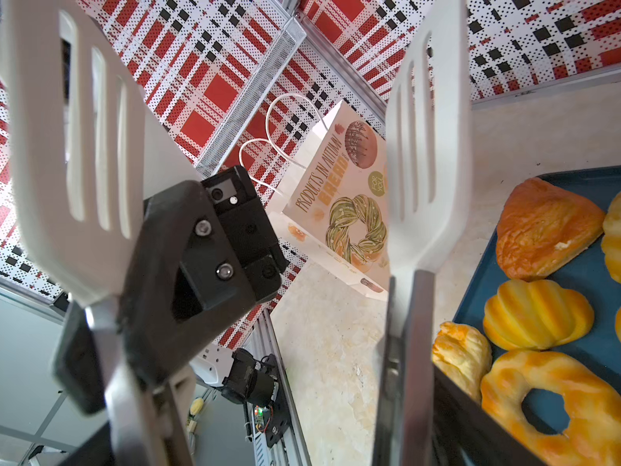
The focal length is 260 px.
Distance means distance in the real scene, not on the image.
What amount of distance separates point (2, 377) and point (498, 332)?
3.975ft

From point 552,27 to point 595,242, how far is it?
13.91 inches

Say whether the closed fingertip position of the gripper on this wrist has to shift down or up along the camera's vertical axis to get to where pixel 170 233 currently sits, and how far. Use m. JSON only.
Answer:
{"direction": "up", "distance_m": 0.048}

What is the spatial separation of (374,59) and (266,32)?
30.8 centimetres

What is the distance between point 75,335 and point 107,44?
0.095m

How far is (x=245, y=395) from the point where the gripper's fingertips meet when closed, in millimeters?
525

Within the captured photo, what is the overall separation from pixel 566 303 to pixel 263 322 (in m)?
0.738

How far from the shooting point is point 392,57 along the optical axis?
67.0 cm

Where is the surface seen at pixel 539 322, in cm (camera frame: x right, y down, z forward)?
(22.4, 8.2, 27.4)

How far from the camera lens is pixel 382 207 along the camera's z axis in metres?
0.433

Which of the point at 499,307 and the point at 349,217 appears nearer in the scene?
the point at 499,307

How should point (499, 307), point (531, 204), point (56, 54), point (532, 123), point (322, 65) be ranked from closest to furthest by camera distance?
point (56, 54)
point (499, 307)
point (531, 204)
point (532, 123)
point (322, 65)

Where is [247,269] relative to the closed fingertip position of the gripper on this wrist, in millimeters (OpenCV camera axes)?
(-26, -31, 39)

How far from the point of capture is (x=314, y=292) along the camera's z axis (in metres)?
0.713

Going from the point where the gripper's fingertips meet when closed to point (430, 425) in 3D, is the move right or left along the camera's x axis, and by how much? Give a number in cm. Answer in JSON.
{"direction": "right", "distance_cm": 3.6}

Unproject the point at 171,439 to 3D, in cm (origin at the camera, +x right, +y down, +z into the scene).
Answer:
(-3.5, 4.8, 6.4)

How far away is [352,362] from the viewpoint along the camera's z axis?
0.487 metres

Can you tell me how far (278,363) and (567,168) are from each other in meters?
0.642

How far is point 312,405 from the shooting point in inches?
19.93

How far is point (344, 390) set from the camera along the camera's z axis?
1.534 ft

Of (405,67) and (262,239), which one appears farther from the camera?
(262,239)

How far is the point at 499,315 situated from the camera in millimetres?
298

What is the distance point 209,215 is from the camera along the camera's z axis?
0.380ft

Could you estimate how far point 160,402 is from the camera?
0.065 meters

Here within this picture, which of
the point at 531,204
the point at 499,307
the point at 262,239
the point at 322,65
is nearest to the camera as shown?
the point at 262,239

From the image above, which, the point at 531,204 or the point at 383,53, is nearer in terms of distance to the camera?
the point at 531,204
